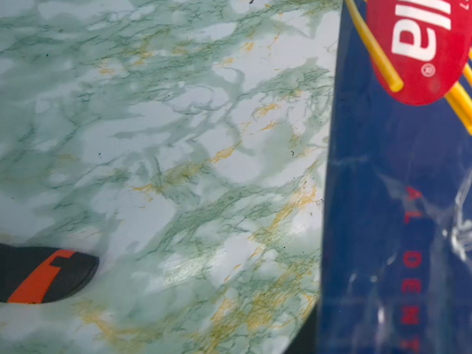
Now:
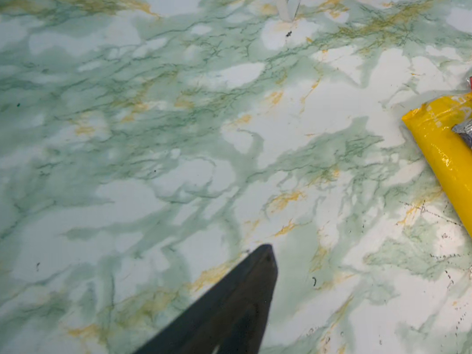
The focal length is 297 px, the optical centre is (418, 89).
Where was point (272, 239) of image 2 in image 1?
[261, 132]
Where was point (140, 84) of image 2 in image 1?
[141, 38]
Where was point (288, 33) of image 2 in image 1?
[251, 1]
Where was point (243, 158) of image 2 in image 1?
[231, 85]
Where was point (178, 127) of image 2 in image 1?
[179, 67]
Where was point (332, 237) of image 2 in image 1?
[301, 129]
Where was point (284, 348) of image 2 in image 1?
[278, 188]
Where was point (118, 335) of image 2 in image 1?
[169, 188]
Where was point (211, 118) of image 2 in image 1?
[203, 61]
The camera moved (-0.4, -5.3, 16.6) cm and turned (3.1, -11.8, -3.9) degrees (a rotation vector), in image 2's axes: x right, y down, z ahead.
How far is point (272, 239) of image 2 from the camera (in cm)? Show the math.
Match in image 1: (261, 132)
Lens distortion: small, but non-square pixels can throw off triangulation
Estimated depth: about 24.3 cm
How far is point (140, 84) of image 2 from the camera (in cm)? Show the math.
Match in image 1: (141, 38)
Lens distortion: small
With the camera's turn undone = (141, 38) rotated by (-3.1, 11.8, 3.9) degrees = (243, 47)
Parallax in x = 243 - 140 = 103 px
Pixels from centre = 243 - 418 = -175 px
Depth = (focal length * move right - pixels from centre * move ahead) / parallax = (297 * (-0.4) - (-175) * 16.6) / 103 = (-118.8 - (-2905)) / 103 = 2786.2 / 103 = 27.1 cm
